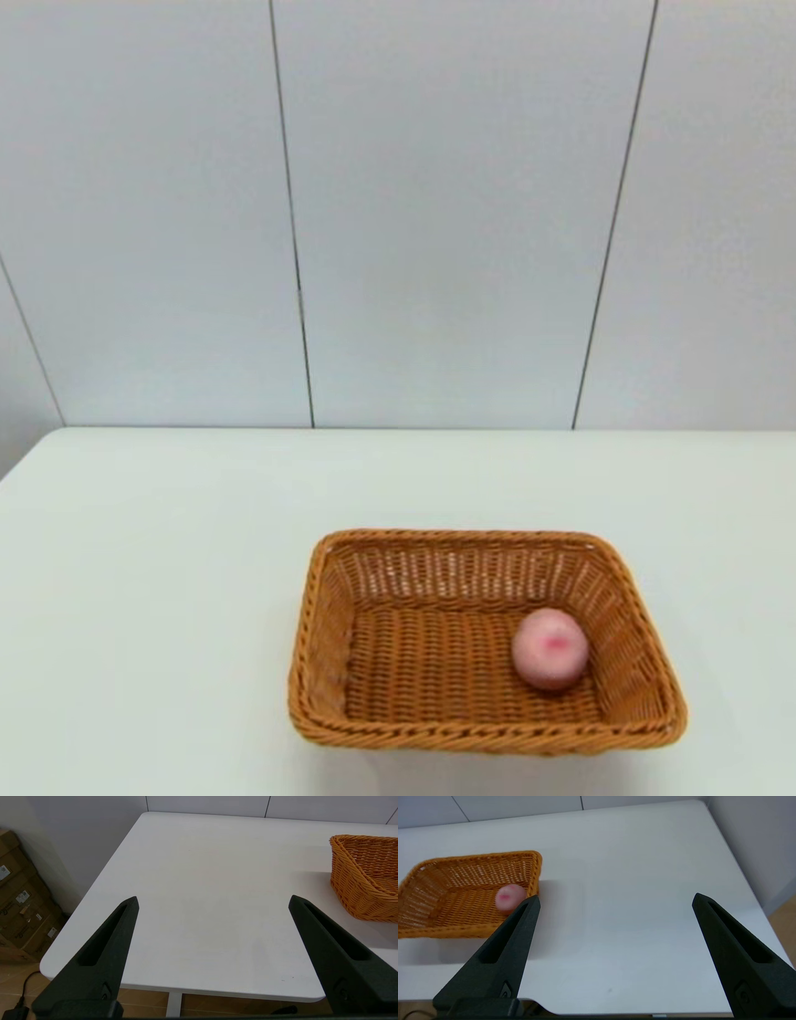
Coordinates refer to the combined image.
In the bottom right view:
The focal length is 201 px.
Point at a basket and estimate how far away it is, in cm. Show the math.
Location: (460, 889)
Opposite edges: (467, 855), (472, 938)
Apparent size = √((472 - 467)² + (938 - 855)²) = 83 px
Actual size ≈ 17.2 cm
Depth = focal length × actual size / apparent size = 201 × 17.2 / 83 = 41.7 cm
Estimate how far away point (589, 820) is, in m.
0.60
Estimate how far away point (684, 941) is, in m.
0.35
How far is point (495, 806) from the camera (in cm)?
62.9
